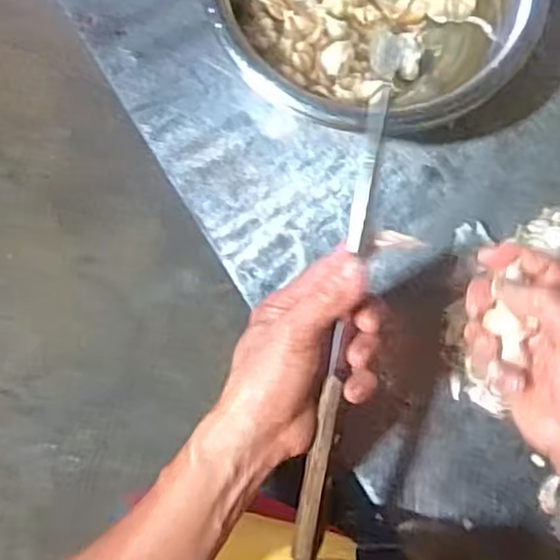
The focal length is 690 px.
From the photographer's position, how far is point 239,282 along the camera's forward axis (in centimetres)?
62.5

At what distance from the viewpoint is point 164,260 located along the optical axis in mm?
1417

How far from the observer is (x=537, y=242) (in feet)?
2.062

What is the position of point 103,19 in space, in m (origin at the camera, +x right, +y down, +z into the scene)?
(-0.177, -0.262, 0.666)

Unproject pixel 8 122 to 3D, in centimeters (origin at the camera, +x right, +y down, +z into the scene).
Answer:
(-60.7, -35.4, 148.8)

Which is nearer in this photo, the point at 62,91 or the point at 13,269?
the point at 13,269

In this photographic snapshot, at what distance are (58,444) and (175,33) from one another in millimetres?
944

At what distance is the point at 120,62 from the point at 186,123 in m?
0.093

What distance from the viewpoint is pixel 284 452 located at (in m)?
0.448

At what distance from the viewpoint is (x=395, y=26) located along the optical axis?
63.9 centimetres

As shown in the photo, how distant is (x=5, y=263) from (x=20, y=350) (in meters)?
0.178

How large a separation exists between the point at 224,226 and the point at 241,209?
23 mm

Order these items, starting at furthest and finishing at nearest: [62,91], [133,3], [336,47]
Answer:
[62,91] → [133,3] → [336,47]

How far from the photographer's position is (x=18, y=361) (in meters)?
1.356

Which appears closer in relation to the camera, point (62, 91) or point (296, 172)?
point (296, 172)

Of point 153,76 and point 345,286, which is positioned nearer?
point 345,286

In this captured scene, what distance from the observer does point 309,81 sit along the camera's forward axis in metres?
0.616

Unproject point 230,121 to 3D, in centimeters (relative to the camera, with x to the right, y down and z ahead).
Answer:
(-4.8, -15.5, 65.5)

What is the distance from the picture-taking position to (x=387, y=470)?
1.991ft

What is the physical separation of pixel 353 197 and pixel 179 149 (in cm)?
17.1

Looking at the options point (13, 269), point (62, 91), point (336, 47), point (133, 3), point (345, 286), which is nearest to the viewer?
point (345, 286)

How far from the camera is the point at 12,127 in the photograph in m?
1.490

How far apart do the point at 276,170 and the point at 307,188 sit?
35 millimetres
